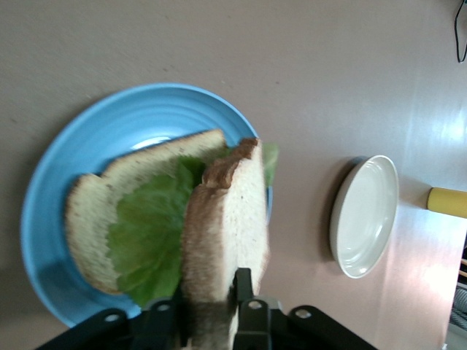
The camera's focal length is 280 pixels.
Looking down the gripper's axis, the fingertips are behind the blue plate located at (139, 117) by 49 mm.
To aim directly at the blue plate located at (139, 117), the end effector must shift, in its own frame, up.
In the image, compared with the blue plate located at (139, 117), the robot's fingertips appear lower.
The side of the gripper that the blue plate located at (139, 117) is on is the left.
